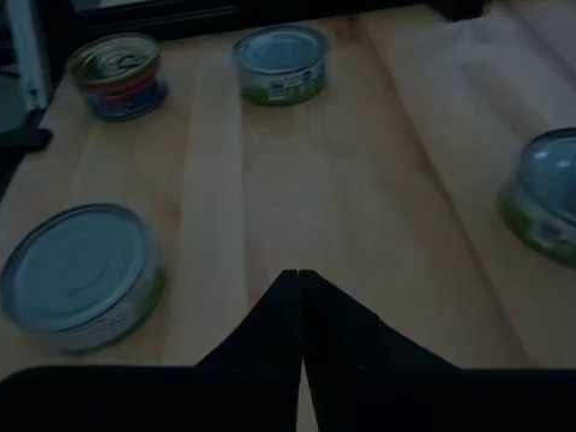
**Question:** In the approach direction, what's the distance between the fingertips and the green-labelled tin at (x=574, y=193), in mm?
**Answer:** 107 mm.

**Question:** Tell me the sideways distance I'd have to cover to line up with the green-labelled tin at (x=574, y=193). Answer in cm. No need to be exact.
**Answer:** Right by 16 cm.

